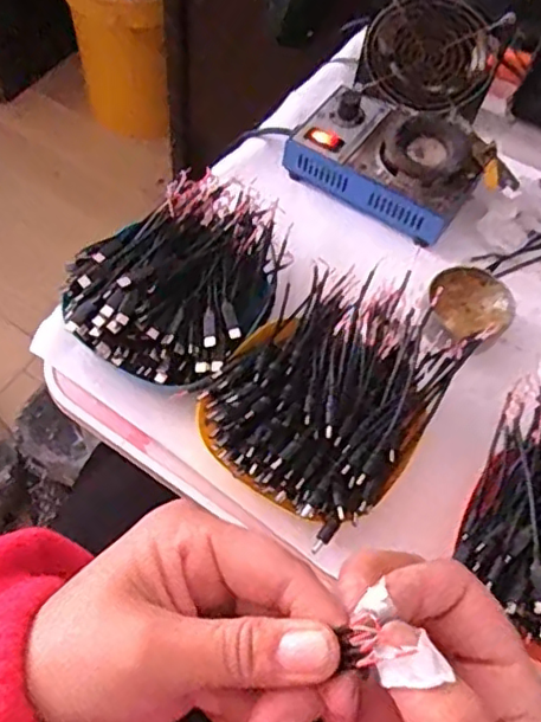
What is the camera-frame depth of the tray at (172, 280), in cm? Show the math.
Opposite edges: (253, 195), (102, 358)
Actual size across the line of sight ~ 16.9 cm
Size in the image = sqrt((253 - 102)**2 + (358 - 195)**2) = 222 px
Focal length ~ 710 px
Distance from the camera = focal length * actual size / size in the image = 710 * 16.9 / 222 = 54.0 cm
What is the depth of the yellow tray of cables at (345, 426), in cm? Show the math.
Opposite edges: (408, 275), (240, 480)
Actual size across the line of sight ~ 18.2 cm
Size in the image = sqrt((408 - 240)**2 + (480 - 275)**2) = 265 px
Distance from the camera = focal length * actual size / size in the image = 710 * 18.2 / 265 = 48.8 cm
